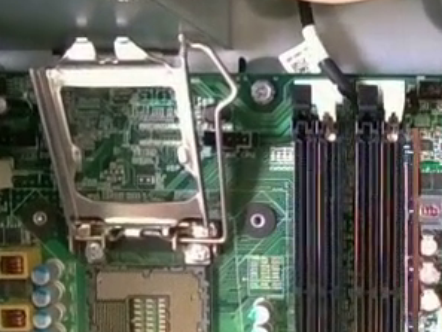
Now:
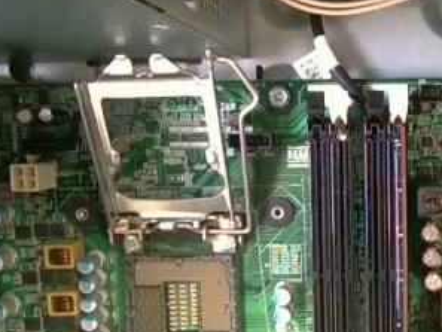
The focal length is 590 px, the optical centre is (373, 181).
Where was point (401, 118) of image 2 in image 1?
[396, 117]
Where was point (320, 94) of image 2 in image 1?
[307, 88]
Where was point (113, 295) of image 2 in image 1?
[72, 310]
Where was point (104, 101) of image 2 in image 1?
[66, 91]
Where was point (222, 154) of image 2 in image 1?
[195, 152]
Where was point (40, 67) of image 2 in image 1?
[2, 55]
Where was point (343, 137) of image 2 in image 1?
[331, 137]
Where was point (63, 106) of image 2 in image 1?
[21, 97]
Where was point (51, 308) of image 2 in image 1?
[1, 323]
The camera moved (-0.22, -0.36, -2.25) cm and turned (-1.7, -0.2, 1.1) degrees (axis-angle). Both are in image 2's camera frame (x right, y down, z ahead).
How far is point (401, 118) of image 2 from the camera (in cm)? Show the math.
Same point in image 1: (396, 117)
Lens distortion: small
With the camera's turn undone = (396, 117) rotated by (1.7, 0.2, -1.1) degrees = (397, 99)
Parallax in y = 99 - 118 = -19 px
Pixels from centre = 99 - 181 = -82 px
Depth = (focal length * move down - pixels from centre * move ahead) / parallax = (590 * (-0.36) - (-82) * (-2.25)) / (-19) = (-212.4 - 184.5) / (-19) = -396.9 / (-19) = 20.9 cm
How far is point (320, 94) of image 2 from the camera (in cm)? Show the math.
Same point in image 1: (307, 88)
Lens distortion: small
With the camera's turn undone = (307, 88) rotated by (1.7, 0.2, -1.1) degrees = (307, 71)
Parallax in y = 71 - 94 = -23 px
Pixels from centre = 71 - 181 = -110 px
Depth = (focal length * move down - pixels from centre * move ahead) / parallax = (590 * (-0.36) - (-110) * (-2.25)) / (-23) = (-212.4 - 247.5) / (-23) = -459.9 / (-23) = 20.0 cm
